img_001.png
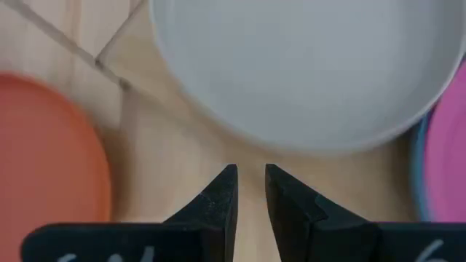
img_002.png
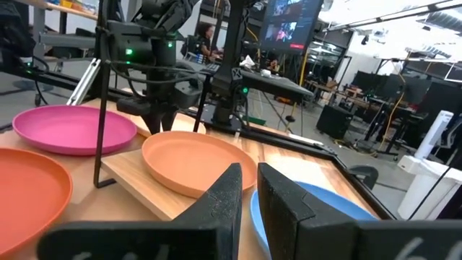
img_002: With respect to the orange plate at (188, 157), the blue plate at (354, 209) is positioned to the right in the frame.
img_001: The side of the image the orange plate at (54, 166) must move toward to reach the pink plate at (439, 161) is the right.
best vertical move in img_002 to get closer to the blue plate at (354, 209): down
